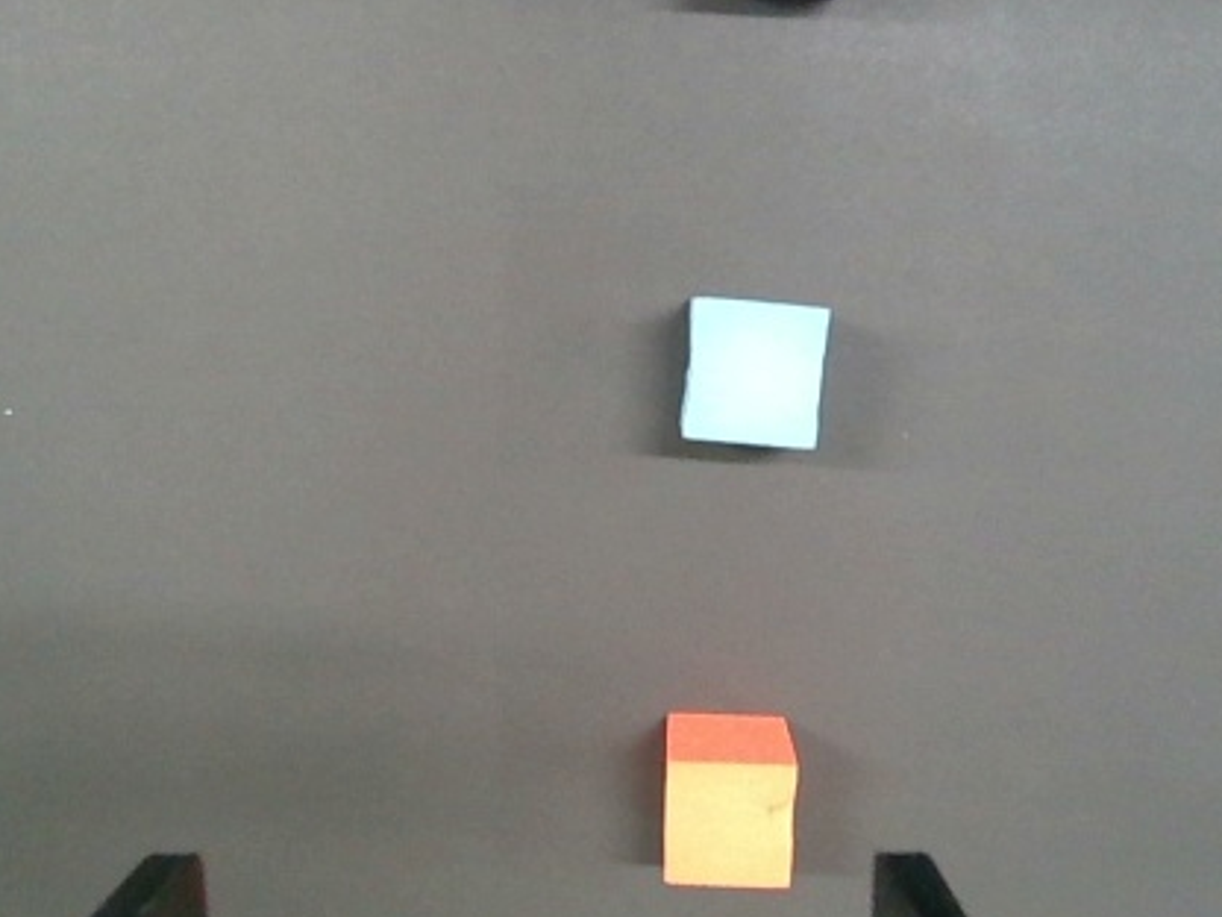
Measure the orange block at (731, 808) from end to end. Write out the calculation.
Actual size ≈ 8.2 cm
Edge pixels: (731, 715), (731, 886)
Size in the image = 886 - 715 = 171 px
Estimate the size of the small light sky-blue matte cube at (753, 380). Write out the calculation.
Actual size ≈ 6.1 cm
Edge pixels: (747, 445), (761, 305)
Size in the image = sqrt((761 - 747)^2 + (445 - 305)^2) = 141 px
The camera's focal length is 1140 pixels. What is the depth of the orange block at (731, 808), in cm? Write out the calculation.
Distance from the camera = focal length * actual size / size in the image = 1140 * 8.2 / 171 = 54.7 cm
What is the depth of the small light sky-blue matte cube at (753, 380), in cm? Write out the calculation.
Distance from the camera = focal length * actual size / size in the image = 1140 * 6.1 / 141 = 49.3 cm
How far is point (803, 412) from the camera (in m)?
0.50
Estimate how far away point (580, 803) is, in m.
0.60
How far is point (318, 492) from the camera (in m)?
0.58
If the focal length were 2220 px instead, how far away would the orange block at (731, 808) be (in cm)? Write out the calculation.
Distance from the camera = focal length * actual size / size in the image = 2220 * 8.2 / 171 = 106.5 cm
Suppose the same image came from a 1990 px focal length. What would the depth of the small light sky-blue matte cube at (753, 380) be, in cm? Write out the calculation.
Distance from the camera = focal length * actual size / size in the image = 1990 * 6.1 / 141 = 86.1 cm
